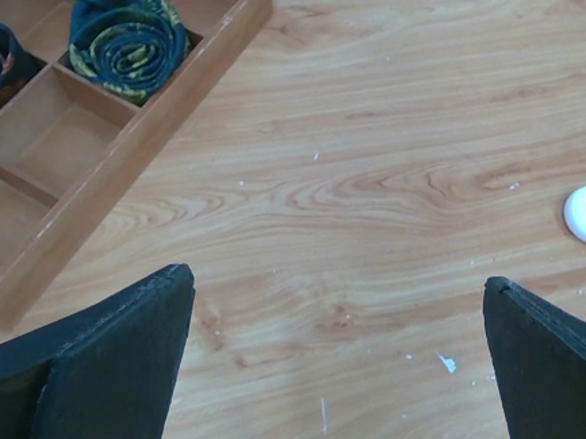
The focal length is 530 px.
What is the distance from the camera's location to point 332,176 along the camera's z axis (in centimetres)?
42.6

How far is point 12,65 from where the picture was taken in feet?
1.275

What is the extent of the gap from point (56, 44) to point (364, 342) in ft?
1.199

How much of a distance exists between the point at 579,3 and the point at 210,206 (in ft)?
1.393

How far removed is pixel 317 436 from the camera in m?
0.344

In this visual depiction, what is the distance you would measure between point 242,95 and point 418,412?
29.1cm

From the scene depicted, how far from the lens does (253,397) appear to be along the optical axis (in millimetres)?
355

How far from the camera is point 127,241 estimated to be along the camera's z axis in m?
0.403

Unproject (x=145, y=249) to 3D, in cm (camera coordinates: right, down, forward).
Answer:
(-10.8, 2.2, 40.0)

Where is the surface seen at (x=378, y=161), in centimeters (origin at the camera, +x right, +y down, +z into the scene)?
(7.1, -4.7, 43.2)

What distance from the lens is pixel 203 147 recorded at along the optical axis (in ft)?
1.439

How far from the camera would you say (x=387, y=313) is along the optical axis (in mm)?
378

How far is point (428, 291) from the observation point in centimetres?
38.5

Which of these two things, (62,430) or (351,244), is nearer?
(62,430)

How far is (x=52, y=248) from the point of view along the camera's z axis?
37.0cm

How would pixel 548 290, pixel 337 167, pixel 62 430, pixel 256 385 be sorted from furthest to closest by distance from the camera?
pixel 337 167, pixel 548 290, pixel 256 385, pixel 62 430

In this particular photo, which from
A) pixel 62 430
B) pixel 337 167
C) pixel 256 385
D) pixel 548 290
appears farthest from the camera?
pixel 337 167

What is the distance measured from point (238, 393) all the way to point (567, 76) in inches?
15.78

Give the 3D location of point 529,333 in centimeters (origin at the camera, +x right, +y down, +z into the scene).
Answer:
(5.0, 2.4, 10.8)

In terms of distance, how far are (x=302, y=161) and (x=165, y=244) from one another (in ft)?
0.410

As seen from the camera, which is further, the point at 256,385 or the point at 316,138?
the point at 316,138

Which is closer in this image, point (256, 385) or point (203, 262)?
point (256, 385)

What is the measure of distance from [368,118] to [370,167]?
48 mm
